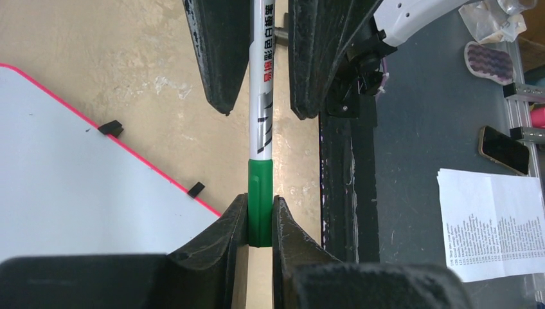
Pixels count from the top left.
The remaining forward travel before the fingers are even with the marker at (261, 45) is 3.0 cm.
